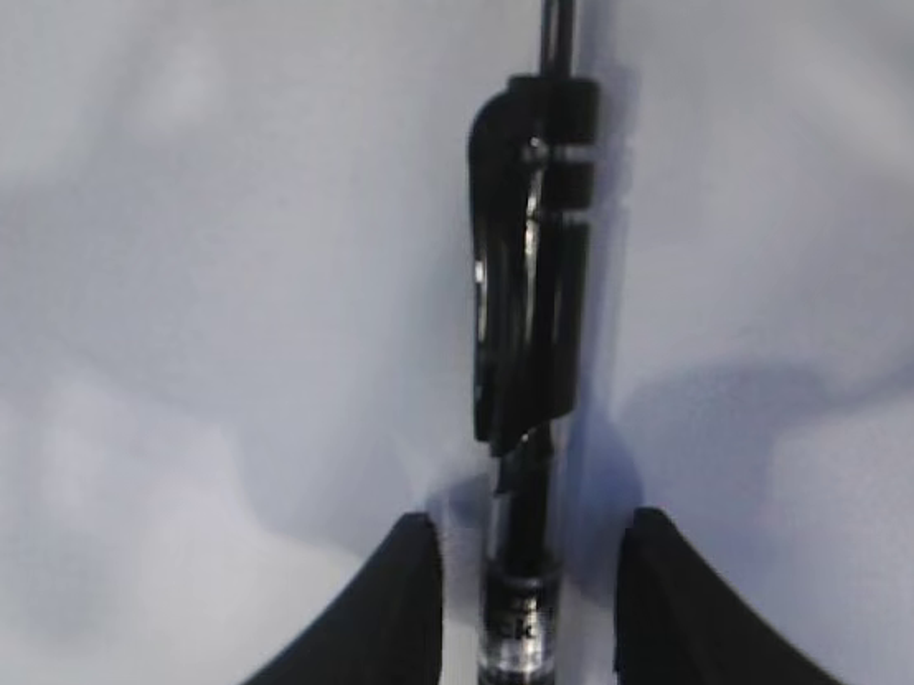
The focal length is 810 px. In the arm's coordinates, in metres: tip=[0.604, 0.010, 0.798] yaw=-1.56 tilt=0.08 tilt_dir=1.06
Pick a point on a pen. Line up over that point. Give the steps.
Pen: at (525, 380)
Going straight down, the gripper lands at: (523, 534)
Error right in the image ≈ 0.000 m
Error up in the image ≈ 0.026 m
Image right, in the arm's axes = (cos(yaw), sin(yaw)) = (cos(-1.56), sin(-1.56)) = (0.011, -1.000)
Image up, in the arm's axes = (-sin(yaw), cos(yaw)) = (1.000, 0.011)
Move = error right × image right + error up × image up = 0.000 × (0.011, -1.000) + 0.026 × (1.000, 0.011) = (0.026, 0.000) m
Target = tip + move = (0.604, 0.010) + (0.026, 0.000) = (0.630, 0.010) m
Length of the move = √(0.026² + 0.000²) = 0.026 m
Lined up to begin with (within 0.02 m)? 0.026 ≥ 0.02, so no
